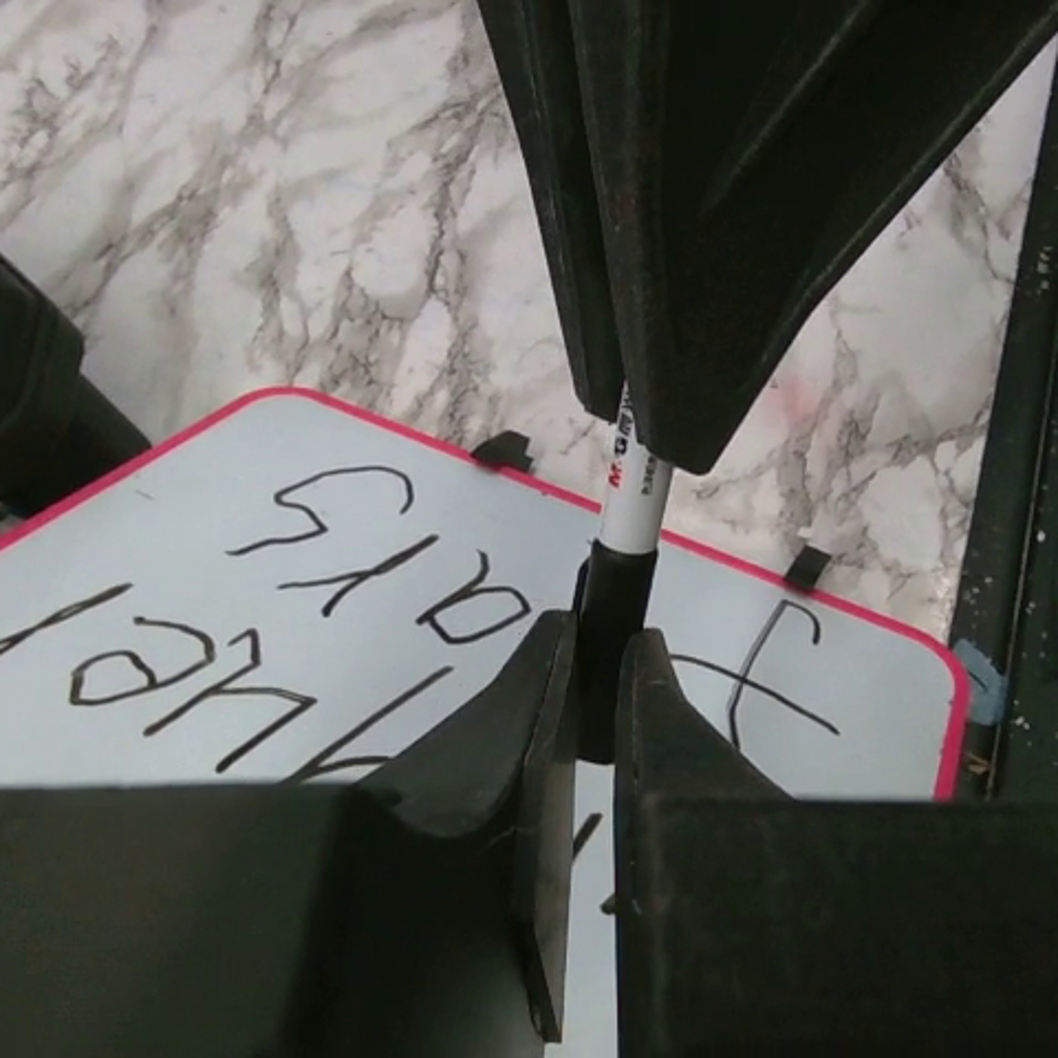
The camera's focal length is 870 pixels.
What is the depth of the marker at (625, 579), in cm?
14.1
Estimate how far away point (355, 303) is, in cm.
47.5
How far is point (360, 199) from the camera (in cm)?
50.5
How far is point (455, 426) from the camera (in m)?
0.440
